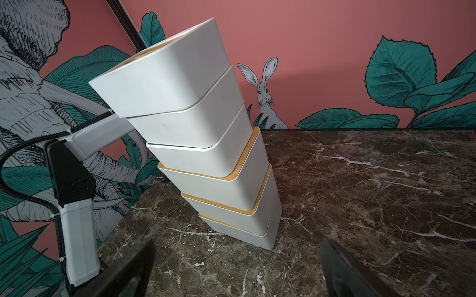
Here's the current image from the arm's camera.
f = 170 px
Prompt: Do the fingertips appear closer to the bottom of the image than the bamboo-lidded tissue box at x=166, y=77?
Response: yes

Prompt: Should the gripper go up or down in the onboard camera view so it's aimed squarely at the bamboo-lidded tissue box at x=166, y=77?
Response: up

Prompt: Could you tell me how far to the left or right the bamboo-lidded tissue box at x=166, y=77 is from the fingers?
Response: 7.4 centimetres left

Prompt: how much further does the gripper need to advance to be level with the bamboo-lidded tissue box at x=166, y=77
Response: roughly 12.4 centimetres

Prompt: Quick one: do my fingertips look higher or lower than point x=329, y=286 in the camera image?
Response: higher

